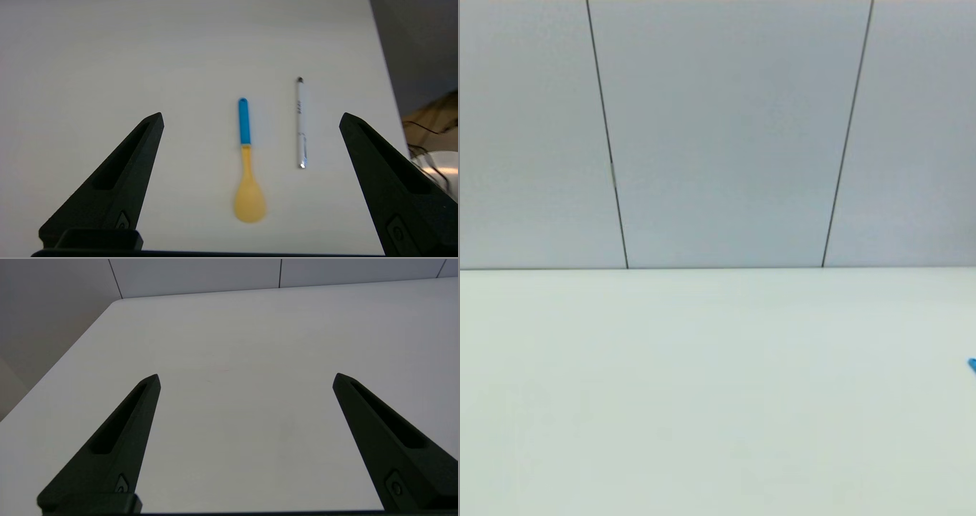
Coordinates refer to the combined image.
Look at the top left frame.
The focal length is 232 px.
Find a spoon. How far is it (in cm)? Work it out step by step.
Location: (246, 160)
Opposite edges: (241, 98), (251, 223)
Apparent size = sqrt((251 - 241)**2 + (223 - 98)**2) = 125 px
Real size ~ 19.9 cm
Depth = focal length * real size / apparent size = 232 * 19.9 / 125 = 36.9 cm
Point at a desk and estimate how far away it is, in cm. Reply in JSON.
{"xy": [107, 53], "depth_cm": 46.7}
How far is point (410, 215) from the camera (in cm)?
7.4
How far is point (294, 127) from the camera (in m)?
0.386
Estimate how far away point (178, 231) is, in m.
0.347
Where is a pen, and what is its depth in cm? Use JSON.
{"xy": [300, 123], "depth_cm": 38.5}
